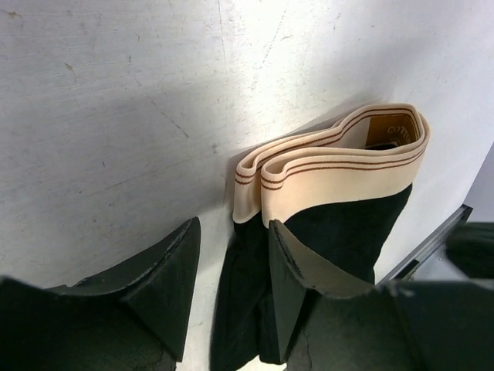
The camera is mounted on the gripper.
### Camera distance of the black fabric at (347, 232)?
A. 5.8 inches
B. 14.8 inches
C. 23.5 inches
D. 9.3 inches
D

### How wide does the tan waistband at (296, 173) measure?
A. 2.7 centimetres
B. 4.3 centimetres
B

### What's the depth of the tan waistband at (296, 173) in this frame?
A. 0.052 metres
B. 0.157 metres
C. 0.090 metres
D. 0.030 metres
B

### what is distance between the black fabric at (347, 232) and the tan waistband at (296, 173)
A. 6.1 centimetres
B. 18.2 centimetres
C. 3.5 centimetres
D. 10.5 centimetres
D

